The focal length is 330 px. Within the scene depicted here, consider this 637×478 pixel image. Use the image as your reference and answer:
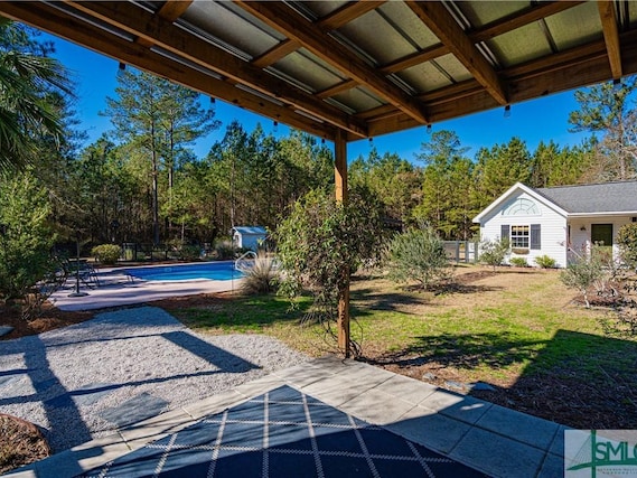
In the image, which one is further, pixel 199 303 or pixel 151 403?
pixel 199 303

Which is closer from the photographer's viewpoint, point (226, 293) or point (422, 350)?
point (422, 350)

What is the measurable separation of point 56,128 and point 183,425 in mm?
4363

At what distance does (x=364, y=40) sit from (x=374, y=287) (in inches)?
339

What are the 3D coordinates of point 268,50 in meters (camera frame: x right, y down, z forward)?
(-0.41, -1.54, 2.67)

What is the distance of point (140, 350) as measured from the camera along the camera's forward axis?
186 inches

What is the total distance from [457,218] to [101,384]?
1105 inches

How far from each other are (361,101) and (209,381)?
144 inches

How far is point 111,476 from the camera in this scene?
213 cm

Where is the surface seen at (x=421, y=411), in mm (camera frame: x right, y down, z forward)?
(903, 1509, 2846)

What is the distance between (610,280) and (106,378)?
10417mm

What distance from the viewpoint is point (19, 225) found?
6.09 meters

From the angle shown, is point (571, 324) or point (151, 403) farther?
point (571, 324)

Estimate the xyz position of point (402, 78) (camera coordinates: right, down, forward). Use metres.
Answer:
(0.83, -1.59, 3.22)

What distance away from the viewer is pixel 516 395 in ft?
10.5

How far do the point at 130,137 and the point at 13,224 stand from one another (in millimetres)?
17446

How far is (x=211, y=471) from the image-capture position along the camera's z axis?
215 centimetres

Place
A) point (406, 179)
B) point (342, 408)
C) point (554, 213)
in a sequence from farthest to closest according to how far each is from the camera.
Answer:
point (406, 179) → point (554, 213) → point (342, 408)

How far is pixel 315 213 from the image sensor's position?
380 cm

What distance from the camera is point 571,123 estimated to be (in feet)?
78.7

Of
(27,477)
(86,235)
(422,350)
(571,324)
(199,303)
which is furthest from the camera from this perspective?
(86,235)

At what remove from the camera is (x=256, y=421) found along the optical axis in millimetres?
2753

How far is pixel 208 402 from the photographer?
125 inches
